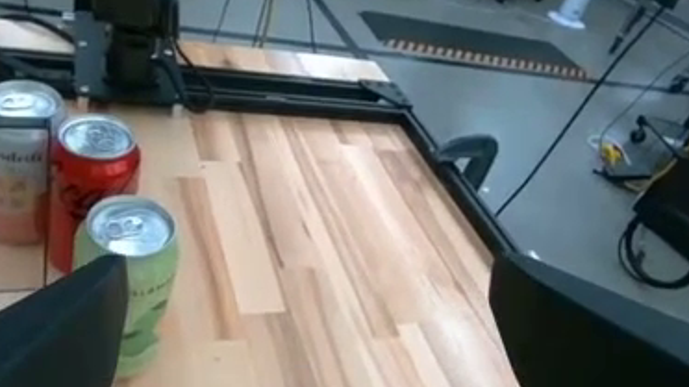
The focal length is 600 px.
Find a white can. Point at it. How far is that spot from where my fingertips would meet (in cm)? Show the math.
Where the fingertips would meet: at (319, 275), depth ~ 10.9 cm
White can: at (15, 149), depth ~ 43.3 cm
Forward = object depth - fingertip depth = 43.3 - 10.9 = 32.4 cm
Right of the fingertips ~ -18.9 cm
Down from the fingertips ~ -3.6 cm
Total distance = sqrt(forward**2 + right**2 + down**2) = sqrt(32.4**2 + (-18.9)**2 + (-3.6)**2) = 37.7 cm
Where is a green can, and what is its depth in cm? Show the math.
Location: (126, 230)
Edges: (106, 198), (157, 327)
Size in the image = sqrt((157 - 106)**2 + (327 - 198)**2) = 139 px
True size ~ 9.2 cm
Distance from the camera = focal length * true size / size in the image = 600 * 9.2 / 139 = 39.7 cm
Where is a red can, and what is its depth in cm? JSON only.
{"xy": [93, 152], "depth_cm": 41.8}
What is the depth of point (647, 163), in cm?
282.8
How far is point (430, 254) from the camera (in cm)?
61.1
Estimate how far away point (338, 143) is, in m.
0.737
